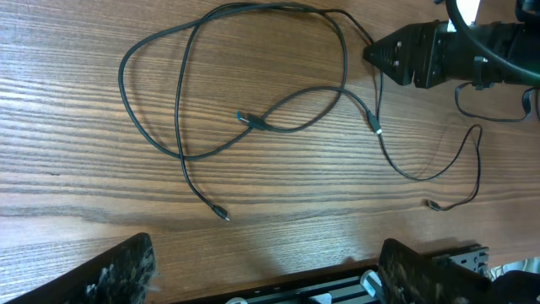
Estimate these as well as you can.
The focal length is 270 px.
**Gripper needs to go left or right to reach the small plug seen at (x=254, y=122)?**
left

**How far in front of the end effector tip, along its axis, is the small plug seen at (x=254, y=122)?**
roughly 240 millimetres

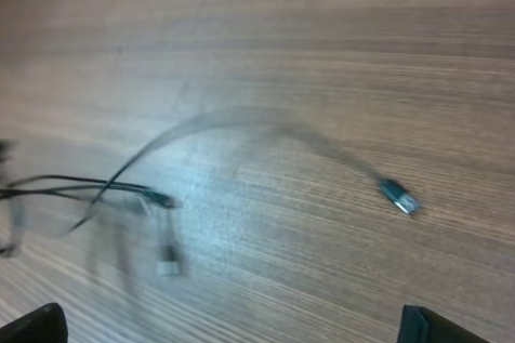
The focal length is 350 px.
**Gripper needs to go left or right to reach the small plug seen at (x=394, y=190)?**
right

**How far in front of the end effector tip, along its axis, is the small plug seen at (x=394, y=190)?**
roughly 189 millimetres

